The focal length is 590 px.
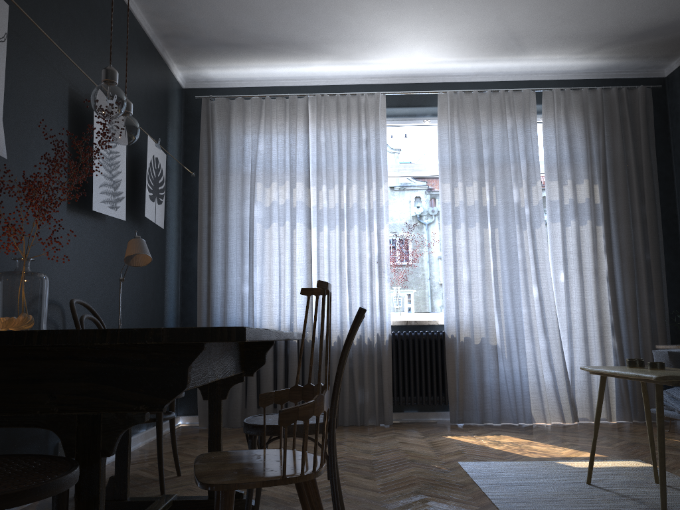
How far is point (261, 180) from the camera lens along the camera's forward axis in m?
5.01

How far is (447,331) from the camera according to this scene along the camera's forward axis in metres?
4.80

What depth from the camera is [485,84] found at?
5.24m

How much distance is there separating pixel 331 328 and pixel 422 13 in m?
2.47

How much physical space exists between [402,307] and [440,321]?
34cm

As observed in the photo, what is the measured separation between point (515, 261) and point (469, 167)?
873mm

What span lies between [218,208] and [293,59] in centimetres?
139

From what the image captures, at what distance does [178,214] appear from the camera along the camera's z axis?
5.06m

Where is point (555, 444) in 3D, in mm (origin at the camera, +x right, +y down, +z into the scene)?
(1378, 1152, 3765)

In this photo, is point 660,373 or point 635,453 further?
point 635,453

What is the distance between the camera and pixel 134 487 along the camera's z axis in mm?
2853

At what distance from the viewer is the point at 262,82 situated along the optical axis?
17.2 ft

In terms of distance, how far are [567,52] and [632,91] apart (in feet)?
2.33

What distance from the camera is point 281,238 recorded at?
16.1 ft

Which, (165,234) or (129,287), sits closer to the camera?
(129,287)

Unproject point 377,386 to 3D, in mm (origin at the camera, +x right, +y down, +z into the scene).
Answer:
(301, 981, 4718)

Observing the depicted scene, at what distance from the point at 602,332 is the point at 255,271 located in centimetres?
287

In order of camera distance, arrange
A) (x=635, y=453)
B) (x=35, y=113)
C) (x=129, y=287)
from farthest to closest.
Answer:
(x=129, y=287) > (x=635, y=453) > (x=35, y=113)

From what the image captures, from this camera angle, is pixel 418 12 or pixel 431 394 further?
pixel 431 394

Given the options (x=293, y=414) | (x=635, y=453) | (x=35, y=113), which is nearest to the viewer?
(x=293, y=414)

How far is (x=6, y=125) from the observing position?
252 cm

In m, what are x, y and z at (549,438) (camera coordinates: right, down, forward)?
(1.42, 1.18, 3.99)

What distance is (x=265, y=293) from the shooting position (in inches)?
191
